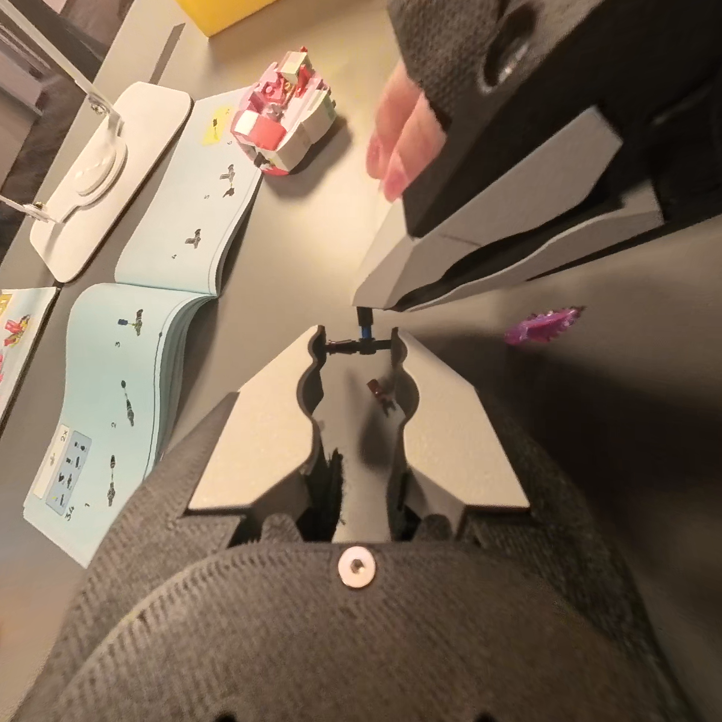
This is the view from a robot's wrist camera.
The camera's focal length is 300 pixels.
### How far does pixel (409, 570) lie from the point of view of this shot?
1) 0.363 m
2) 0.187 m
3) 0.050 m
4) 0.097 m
3

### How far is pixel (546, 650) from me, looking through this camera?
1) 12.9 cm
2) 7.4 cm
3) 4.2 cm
3

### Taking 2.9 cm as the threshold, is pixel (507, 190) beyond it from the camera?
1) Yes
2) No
1

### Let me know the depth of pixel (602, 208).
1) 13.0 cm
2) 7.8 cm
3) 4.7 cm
2

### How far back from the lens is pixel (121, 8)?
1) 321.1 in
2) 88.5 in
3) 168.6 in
2

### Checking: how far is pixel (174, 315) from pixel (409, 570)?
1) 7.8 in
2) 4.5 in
1

